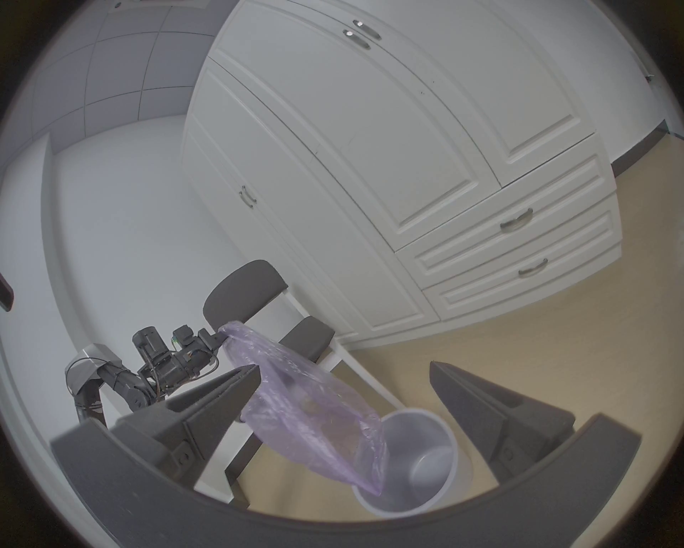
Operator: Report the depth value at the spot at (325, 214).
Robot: approx. 0.681 m
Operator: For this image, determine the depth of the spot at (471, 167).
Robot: approx. 0.395 m
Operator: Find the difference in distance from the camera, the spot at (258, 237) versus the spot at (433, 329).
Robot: approx. 0.164 m
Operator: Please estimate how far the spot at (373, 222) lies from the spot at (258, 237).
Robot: approx. 0.636 m
